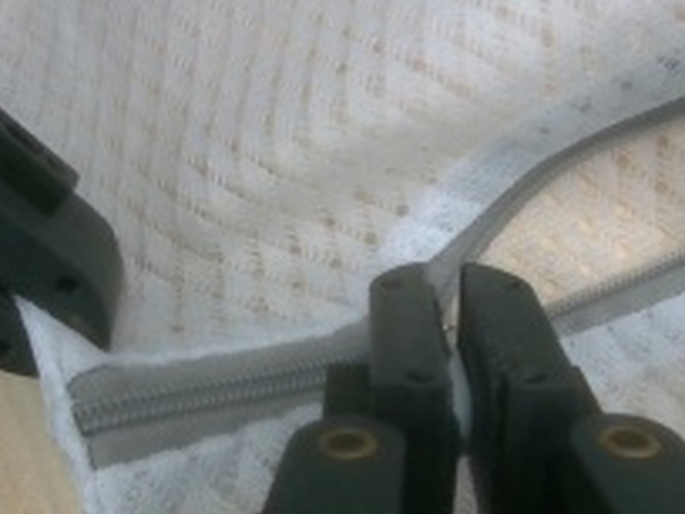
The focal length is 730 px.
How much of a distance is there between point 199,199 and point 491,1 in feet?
0.211

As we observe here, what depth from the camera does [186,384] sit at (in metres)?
0.097

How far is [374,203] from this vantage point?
5.12 inches

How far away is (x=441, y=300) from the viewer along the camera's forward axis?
10.7cm

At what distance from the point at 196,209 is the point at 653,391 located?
0.279 feet

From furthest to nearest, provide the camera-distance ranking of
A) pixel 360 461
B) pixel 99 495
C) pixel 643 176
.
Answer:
pixel 643 176 > pixel 99 495 > pixel 360 461

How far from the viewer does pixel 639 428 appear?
0.067m

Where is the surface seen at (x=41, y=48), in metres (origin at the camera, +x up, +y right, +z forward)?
(0.041, -0.059, 0.147)

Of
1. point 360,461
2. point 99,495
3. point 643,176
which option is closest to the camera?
point 360,461

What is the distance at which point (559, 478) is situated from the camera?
67 millimetres

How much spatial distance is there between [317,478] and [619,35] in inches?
3.93

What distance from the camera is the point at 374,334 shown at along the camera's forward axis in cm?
8.4

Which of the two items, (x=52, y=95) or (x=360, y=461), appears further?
(x=52, y=95)

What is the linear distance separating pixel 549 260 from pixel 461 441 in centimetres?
5.2

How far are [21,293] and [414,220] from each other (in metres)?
0.064

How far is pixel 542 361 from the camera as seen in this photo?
7.4 centimetres

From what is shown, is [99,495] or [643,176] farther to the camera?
[643,176]

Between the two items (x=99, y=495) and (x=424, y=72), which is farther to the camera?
(x=424, y=72)

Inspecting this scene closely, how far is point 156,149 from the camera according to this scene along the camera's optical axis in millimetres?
138

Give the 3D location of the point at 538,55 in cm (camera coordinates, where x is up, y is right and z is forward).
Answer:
(3.6, 3.5, 12.9)

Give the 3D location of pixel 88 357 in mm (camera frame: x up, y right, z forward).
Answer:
(-12, -31, 91)

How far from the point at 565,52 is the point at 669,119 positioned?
2.2cm

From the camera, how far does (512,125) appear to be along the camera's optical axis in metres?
0.129
